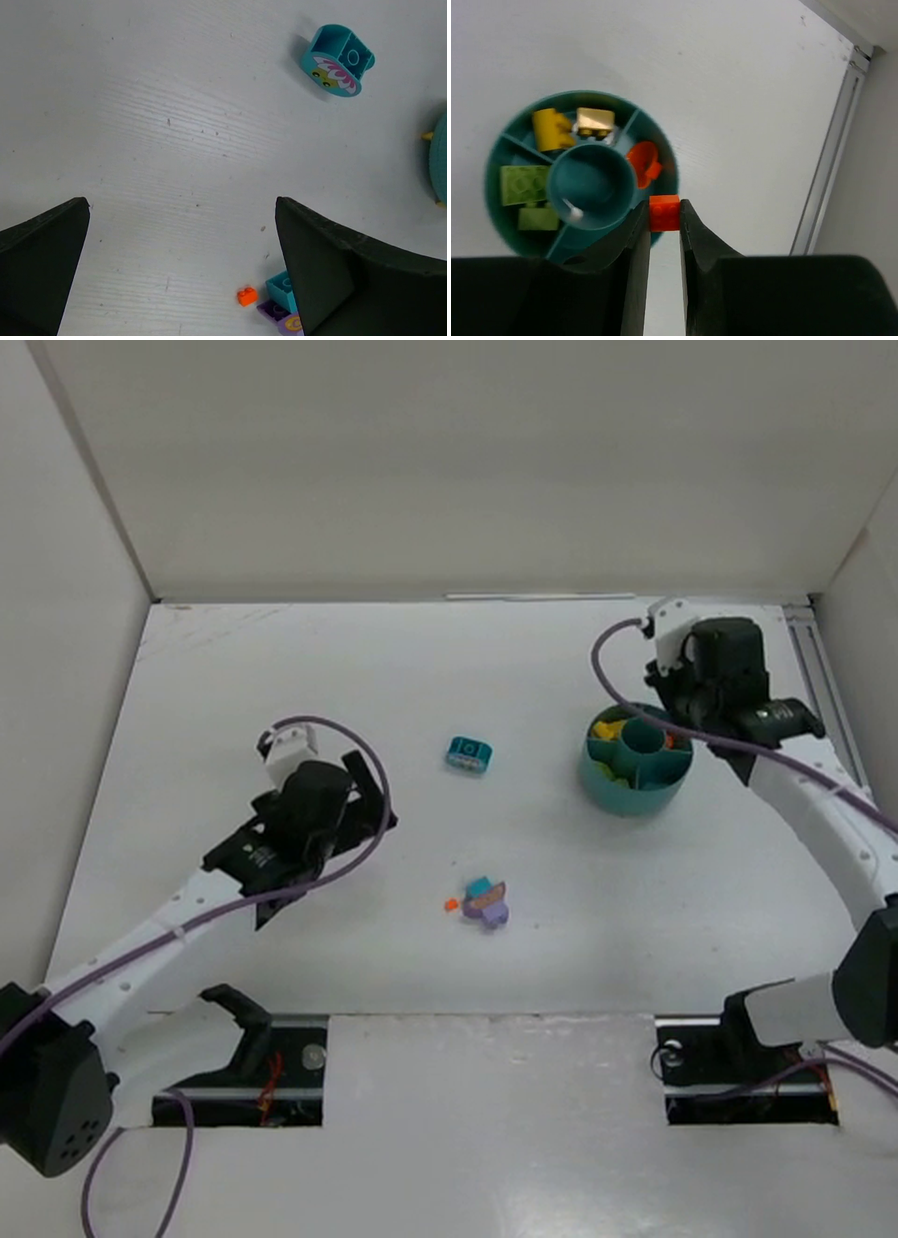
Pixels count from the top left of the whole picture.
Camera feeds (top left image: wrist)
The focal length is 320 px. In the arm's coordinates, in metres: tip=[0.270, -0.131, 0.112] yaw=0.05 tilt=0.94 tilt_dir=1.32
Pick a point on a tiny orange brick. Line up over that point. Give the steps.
Tiny orange brick: at (246, 295)
Going straight down, the gripper lands at: (135, 189)
Offset right in the image ~ 0.100 m
Offset up in the image ~ -0.098 m
Image right, in the arm's axes = (cos(yaw), sin(yaw)) = (cos(0.05), sin(0.05)) = (0.999, 0.050)
Image up, in the arm's axes = (-sin(yaw), cos(yaw)) = (-0.050, 0.999)
Move = offset right * image right + offset up * image up = 0.100 * (0.999, 0.050) + (-0.098) * (-0.050, 0.999) = (0.105, -0.093) m
New position = tip + move = (0.270, -0.131) + (0.105, -0.093) = (0.375, -0.224) m
Distance to move = sqrt(0.105**2 + (-0.093)**2) = 0.140 m
Lined up before the move (within 0.02 m)? 0.140 >= 0.02, so no
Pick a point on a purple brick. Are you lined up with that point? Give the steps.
Purple brick: at (290, 323)
Going straight down, the gripper lands at: (135, 189)
Offset right in the image ~ 0.128 m
Offset up in the image ~ -0.118 m
Image right, in the arm's axes = (cos(yaw), sin(yaw)) = (cos(0.05), sin(0.05)) = (0.999, 0.050)
Image up, in the arm's axes = (-sin(yaw), cos(yaw)) = (-0.050, 0.999)
Move = offset right * image right + offset up * image up = 0.128 * (0.999, 0.050) + (-0.118) * (-0.050, 0.999) = (0.134, -0.111) m
New position = tip + move = (0.270, -0.131) + (0.134, -0.111) = (0.404, -0.242) m
Distance to move = sqrt(0.134**2 + (-0.111)**2) = 0.174 m
Lined up (within 0.02 m)? 0.174 >= 0.02, so no
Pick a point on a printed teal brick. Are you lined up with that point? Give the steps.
Printed teal brick: at (338, 58)
Going straight down, the gripper lands at: (135, 189)
Offset right in the image ~ 0.170 m
Offset up in the image ~ 0.111 m
Image right, in the arm's axes = (cos(yaw), sin(yaw)) = (cos(0.05), sin(0.05)) = (0.999, 0.050)
Image up, in the arm's axes = (-sin(yaw), cos(yaw)) = (-0.050, 0.999)
Move = offset right * image right + offset up * image up = 0.170 * (0.999, 0.050) + 0.111 * (-0.050, 0.999) = (0.164, 0.119) m
New position = tip + move = (0.270, -0.131) + (0.164, 0.119) = (0.434, -0.012) m
Distance to move = sqrt(0.164**2 + 0.119**2) = 0.203 m
Lined up (within 0.02 m)? 0.203 >= 0.02, so no
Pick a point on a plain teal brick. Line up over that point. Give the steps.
Plain teal brick: at (283, 286)
Going straight down, the gripper lands at: (135, 189)
Offset right in the image ~ 0.131 m
Offset up in the image ~ -0.090 m
Image right, in the arm's axes = (cos(yaw), sin(yaw)) = (cos(0.05), sin(0.05)) = (0.999, 0.050)
Image up, in the arm's axes = (-sin(yaw), cos(yaw)) = (-0.050, 0.999)
Move = offset right * image right + offset up * image up = 0.131 * (0.999, 0.050) + (-0.090) * (-0.050, 0.999) = (0.135, -0.083) m
New position = tip + move = (0.270, -0.131) + (0.135, -0.083) = (0.405, -0.214) m
Distance to move = sqrt(0.135**2 + (-0.083)**2) = 0.158 m
Lined up before the move (within 0.02 m)? 0.158 >= 0.02, so no
